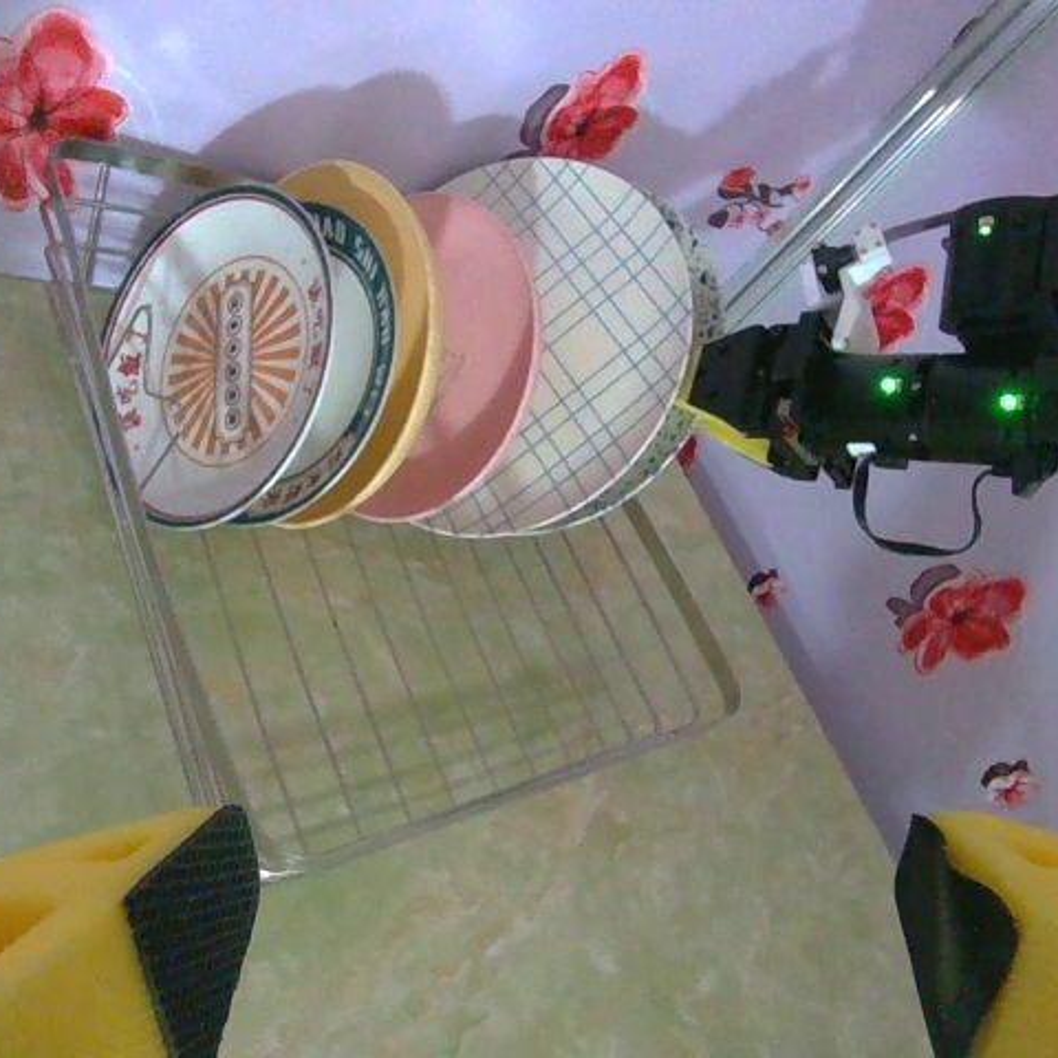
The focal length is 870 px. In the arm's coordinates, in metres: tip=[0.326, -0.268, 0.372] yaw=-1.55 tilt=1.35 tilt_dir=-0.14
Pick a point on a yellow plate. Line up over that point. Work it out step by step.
Yellow plate: at (344, 186)
Where the gripper would land: below the image
Offset right in the image: about -0.044 m
Offset up in the image: about 0.401 m
Image right, in the arm's axes = (cos(yaw), sin(yaw)) = (cos(-1.55), sin(-1.55)) = (0.021, -1.000)
Image up, in the arm's axes = (-sin(yaw), cos(yaw)) = (1.000, 0.021)
Move = offset right * image right + offset up * image up = -0.044 * (0.021, -1.000) + 0.401 * (1.000, 0.021) = (0.400, 0.052) m
New position = tip + move = (0.326, -0.268) + (0.400, 0.052) = (0.726, -0.216) m
Distance to move = sqrt(0.400^2 + 0.052^2) = 0.403 m
Already lined up (within 0.02 m)? 0.403 >= 0.02, so no
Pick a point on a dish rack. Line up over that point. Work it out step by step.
Dish rack: at (371, 682)
Where the gripper would land: below the image
Offset right in the image: about 0.093 m
Offset up in the image: about 0.250 m
Image right, in the arm's axes = (cos(yaw), sin(yaw)) = (cos(-1.55), sin(-1.55)) = (0.021, -1.000)
Image up, in the arm's axes = (-sin(yaw), cos(yaw)) = (1.000, 0.021)
Move = offset right * image right + offset up * image up = 0.093 * (0.021, -1.000) + 0.250 * (1.000, 0.021) = (0.252, -0.088) m
New position = tip + move = (0.326, -0.268) + (0.252, -0.088) = (0.578, -0.356) m
Distance to move = sqrt(0.252^2 + (-0.088)^2) = 0.267 m
Already lined up (within 0.02 m)? 0.267 >= 0.02, so no
